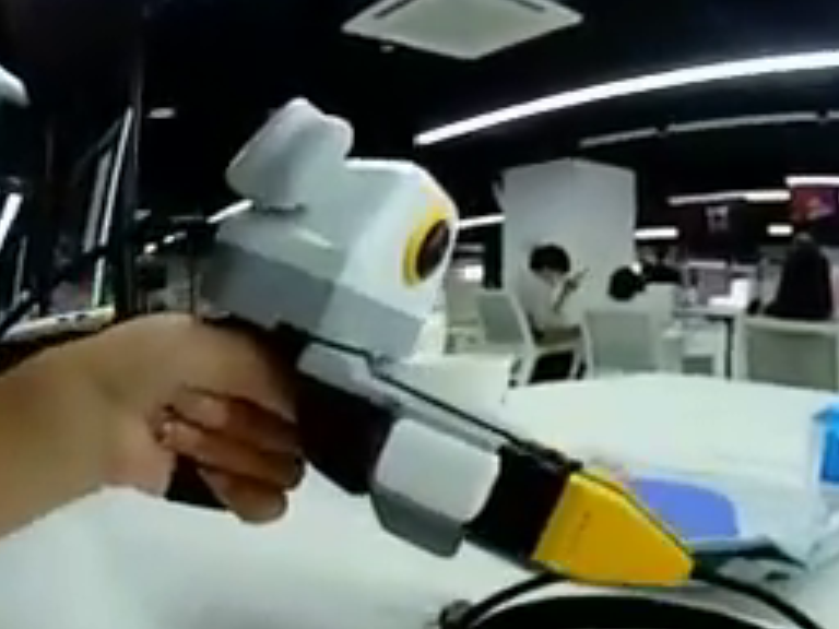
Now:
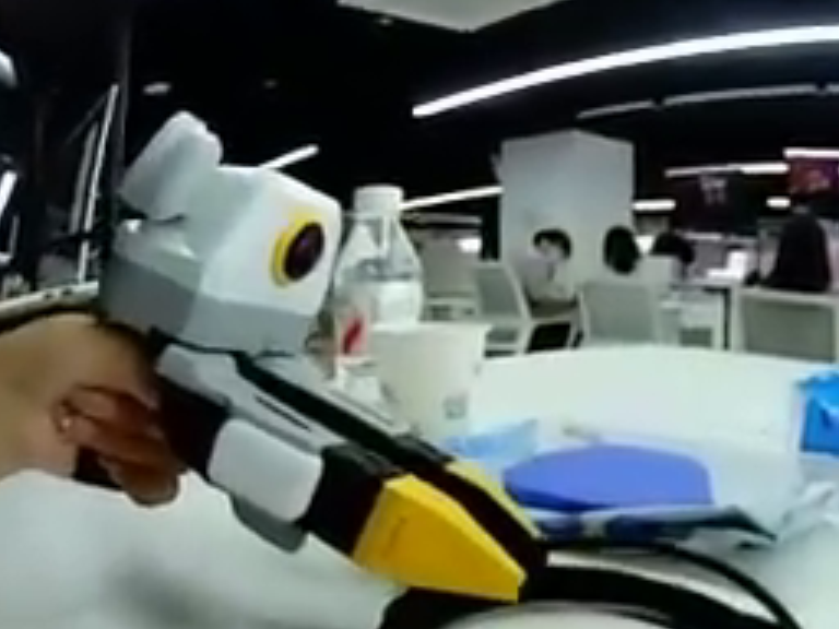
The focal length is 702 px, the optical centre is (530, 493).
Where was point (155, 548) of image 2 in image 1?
[186, 573]
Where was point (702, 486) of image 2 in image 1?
[729, 518]
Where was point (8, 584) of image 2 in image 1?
[37, 607]
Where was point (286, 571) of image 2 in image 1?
[323, 597]
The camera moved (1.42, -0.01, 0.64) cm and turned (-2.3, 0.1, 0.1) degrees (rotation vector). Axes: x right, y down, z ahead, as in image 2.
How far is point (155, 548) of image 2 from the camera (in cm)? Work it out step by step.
Same point in image 1: (186, 573)
Lens distortion: too large to triangulate
Estimated depth ≈ 30.1 cm
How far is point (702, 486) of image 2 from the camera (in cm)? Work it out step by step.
Same point in image 1: (729, 518)
Lens distortion: small
Without the rotation = (729, 518) rotated by (2.3, -0.1, -0.1) degrees = (728, 489)
Disparity in x = 728 - 702 = 26 px
Pixels from centre = 728 - 530 = 198 px
Depth = (focal length * move right - pixels from centre * move ahead) / disparity = (702 * 1.42 - 198 * 0.64) / 26 = (996.84 - 126.72) / 26 = 870.12 / 26 = 33.5 cm
